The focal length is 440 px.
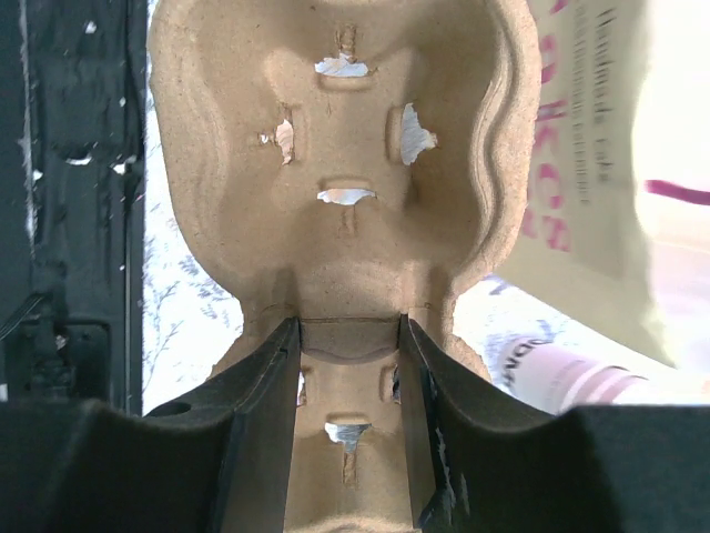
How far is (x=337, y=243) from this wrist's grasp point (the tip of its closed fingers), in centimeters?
3.0

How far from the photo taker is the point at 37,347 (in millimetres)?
332

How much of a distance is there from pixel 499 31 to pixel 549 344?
0.373 meters

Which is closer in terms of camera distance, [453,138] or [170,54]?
[170,54]

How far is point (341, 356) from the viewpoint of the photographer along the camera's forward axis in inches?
5.82

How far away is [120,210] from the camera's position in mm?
336

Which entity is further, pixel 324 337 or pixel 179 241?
pixel 179 241

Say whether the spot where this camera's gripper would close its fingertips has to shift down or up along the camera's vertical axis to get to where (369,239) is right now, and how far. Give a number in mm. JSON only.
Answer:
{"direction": "up", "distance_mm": 31}

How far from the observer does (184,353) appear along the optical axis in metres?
0.368

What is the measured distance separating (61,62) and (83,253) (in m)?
0.138

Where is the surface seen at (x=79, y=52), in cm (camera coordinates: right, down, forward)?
(-19.9, -15.7, 31.0)

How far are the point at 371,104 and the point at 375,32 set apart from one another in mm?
30

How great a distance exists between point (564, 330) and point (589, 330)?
0.037m

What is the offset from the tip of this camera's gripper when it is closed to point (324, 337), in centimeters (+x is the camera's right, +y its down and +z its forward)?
(-0.9, 0.3, -0.3)

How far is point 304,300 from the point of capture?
0.472 ft

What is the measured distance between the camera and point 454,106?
5.64 inches

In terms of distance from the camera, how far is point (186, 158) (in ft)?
0.428

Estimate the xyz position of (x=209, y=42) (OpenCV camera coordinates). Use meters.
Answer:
(-0.043, -0.067, 0.126)

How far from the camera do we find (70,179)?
323mm

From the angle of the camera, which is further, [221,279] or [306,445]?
[306,445]

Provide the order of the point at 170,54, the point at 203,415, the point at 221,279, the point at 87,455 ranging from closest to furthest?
the point at 87,455, the point at 203,415, the point at 170,54, the point at 221,279

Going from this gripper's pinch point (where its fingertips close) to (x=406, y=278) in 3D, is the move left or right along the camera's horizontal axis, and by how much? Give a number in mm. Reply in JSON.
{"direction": "right", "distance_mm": 19}

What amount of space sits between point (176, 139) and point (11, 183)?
26.8 cm

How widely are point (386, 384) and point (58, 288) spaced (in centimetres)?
29.5

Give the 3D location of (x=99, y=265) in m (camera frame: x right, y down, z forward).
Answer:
(-0.201, -0.004, 0.339)

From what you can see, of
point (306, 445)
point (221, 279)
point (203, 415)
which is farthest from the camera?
point (306, 445)

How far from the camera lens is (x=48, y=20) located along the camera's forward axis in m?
0.301
